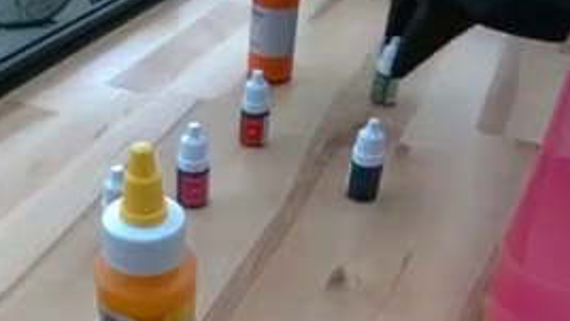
### As seen in the photo, which lies farther from the camera: pixel [351, 54] or pixel [84, 249]? Answer in a sentence.
Of pixel [351, 54] and pixel [84, 249], the one with the larger depth is pixel [351, 54].

### Let me know the depth of pixel [20, 177]. A rough figure will do. Answer in a sentence.
By my estimate, pixel [20, 177] is 41 cm from the camera.

### Between pixel [351, 54] and pixel [437, 300], how far is it? A rough figure will do. Answer in a sentence.
Pixel [351, 54] lies at a distance from pixel [437, 300] of about 31 cm.

### In this picture, how far from the camera is pixel [437, 300]? A rough figure will do. Answer in a sentence.
Seen from the camera, pixel [437, 300] lies at a depth of 35 cm.

### Tell me the distance from the viewpoint to pixel [235, 245]. A rough figure will do. Answer in a sentence.
Pixel [235, 245] is at a depth of 37 cm.

### Can you tell how far pixel [26, 164] is from the camera? A rough figure will do. Answer in a sentence.
The camera sees pixel [26, 164] at a depth of 42 cm.

### From this vantage point, how far off is pixel [79, 166]? A rough figure will do. Answer in a sentence.
The estimated depth of pixel [79, 166] from the camera is 42 cm.

